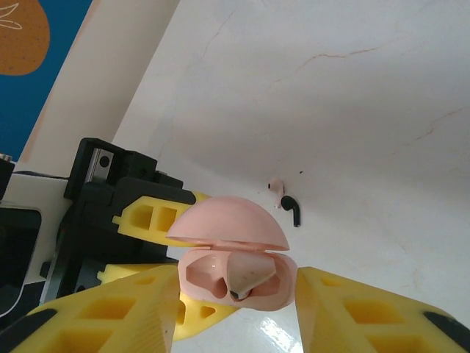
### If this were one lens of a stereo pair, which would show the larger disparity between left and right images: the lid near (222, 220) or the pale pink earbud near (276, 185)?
the lid

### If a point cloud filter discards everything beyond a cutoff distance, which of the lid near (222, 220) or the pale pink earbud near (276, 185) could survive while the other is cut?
the lid

